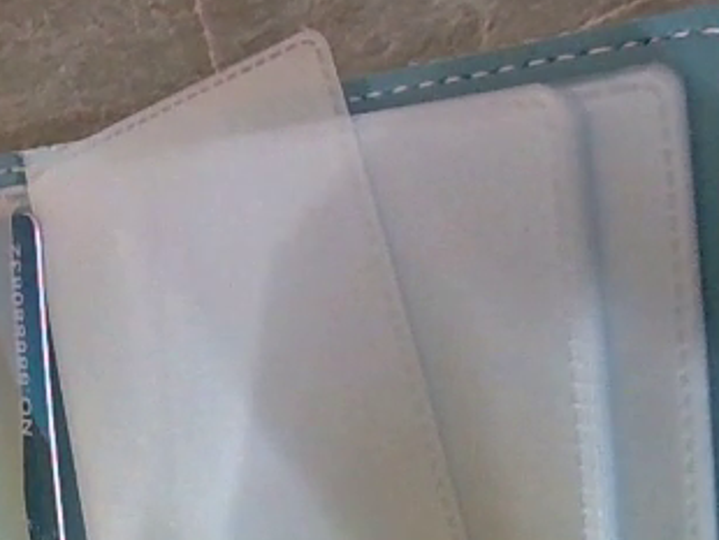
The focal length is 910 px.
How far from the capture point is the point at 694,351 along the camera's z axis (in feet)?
0.30

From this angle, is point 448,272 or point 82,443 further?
point 82,443

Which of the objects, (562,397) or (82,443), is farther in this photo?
(82,443)

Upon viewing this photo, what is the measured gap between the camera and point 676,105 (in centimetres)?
9.2

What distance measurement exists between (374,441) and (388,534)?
11 mm

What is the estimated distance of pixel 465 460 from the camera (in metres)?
0.10

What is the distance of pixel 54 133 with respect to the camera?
0.462 ft

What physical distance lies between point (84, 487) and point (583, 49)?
0.09 m

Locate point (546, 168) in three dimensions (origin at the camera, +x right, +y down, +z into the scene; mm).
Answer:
(19, -11, 97)

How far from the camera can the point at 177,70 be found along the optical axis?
12.9 centimetres

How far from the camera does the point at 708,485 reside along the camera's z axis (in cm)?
9.2

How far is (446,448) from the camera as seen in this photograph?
10.3cm

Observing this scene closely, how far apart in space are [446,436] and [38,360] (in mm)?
65

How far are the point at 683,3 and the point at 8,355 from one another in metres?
0.10

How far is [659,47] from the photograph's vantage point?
0.307ft

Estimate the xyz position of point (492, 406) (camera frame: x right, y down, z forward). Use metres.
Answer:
(0.015, 0.015, 0.101)

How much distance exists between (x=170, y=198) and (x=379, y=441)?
0.138ft

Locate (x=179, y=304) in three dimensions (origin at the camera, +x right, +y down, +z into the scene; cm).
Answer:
(-2.4, 0.5, 11.8)

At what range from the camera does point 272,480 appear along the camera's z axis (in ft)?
0.37

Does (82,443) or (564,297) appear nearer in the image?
(564,297)
